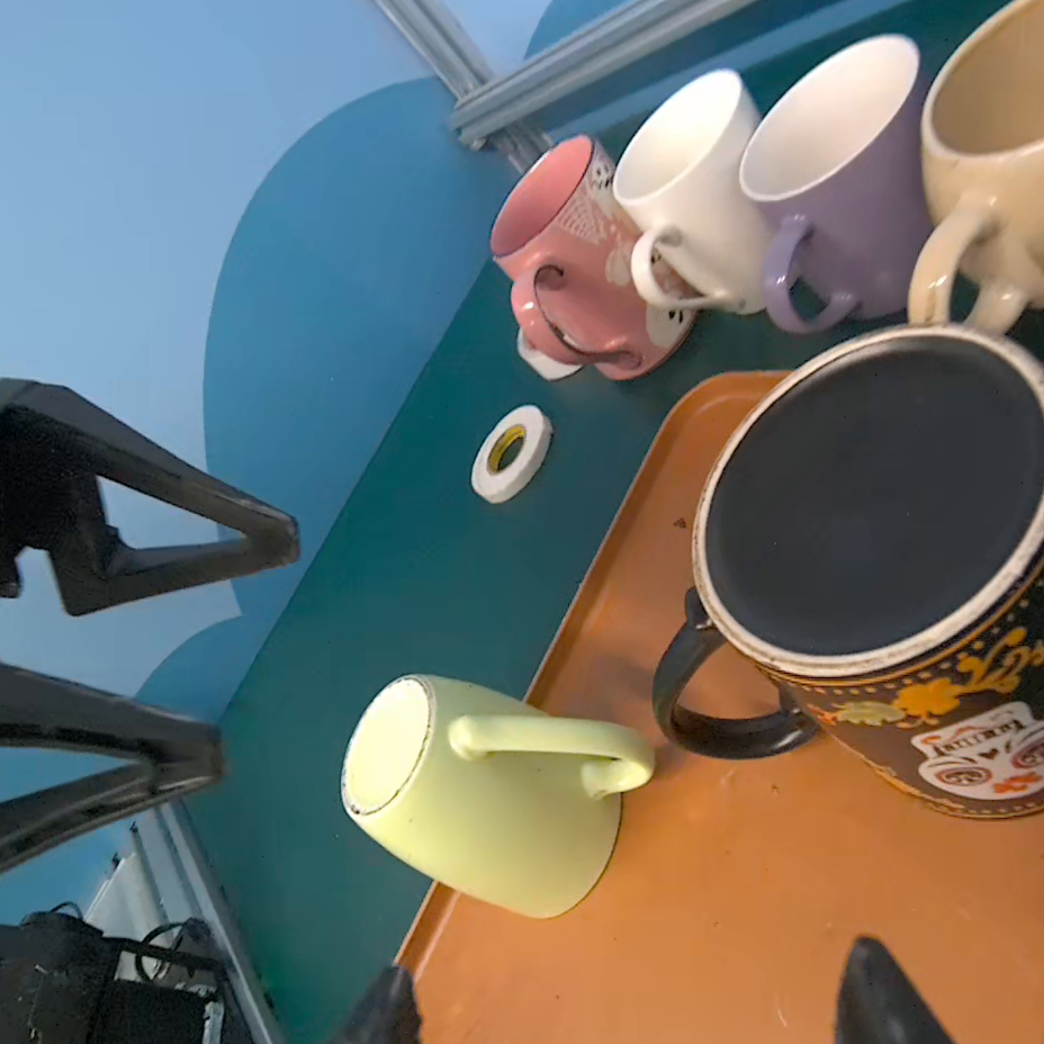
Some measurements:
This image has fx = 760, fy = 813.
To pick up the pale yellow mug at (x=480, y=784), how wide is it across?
Probably around 79 millimeters.
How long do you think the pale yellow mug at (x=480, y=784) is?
Roughly 121 millimeters at its longest.
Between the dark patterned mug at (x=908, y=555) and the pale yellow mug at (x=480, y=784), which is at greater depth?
The pale yellow mug is deeper.
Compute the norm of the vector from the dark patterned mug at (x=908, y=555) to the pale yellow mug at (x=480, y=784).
I get 181 millimeters.
